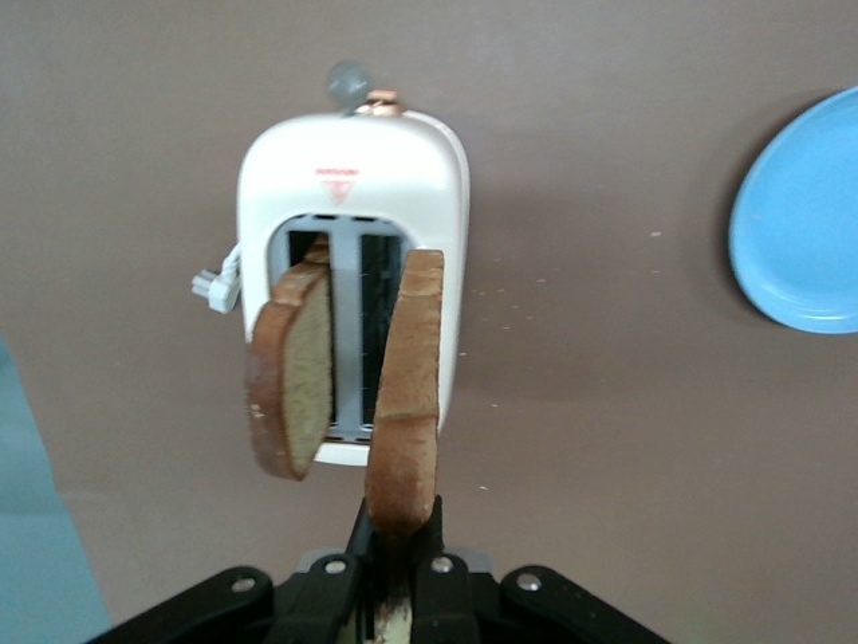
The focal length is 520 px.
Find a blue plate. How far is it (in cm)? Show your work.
Position in the image: (794, 224)
Endpoints: (793, 121), (793, 326)
Size in the image = 326 - 121 = 205 px
Physical size: about 17.1 cm
Distance from the camera = focal length * physical size / size in the image = 520 * 17.1 / 205 = 43.4 cm
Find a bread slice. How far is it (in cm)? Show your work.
Position in the image: (290, 381)
Endpoints: (289, 269), (289, 476)
Size in the image = 476 - 269 = 207 px
Physical size: about 11.0 cm
Distance from the camera = focal length * physical size / size in the image = 520 * 11.0 / 207 = 27.6 cm
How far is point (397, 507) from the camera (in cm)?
12.1
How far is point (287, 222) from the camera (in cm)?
29.0
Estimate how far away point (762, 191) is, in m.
0.416
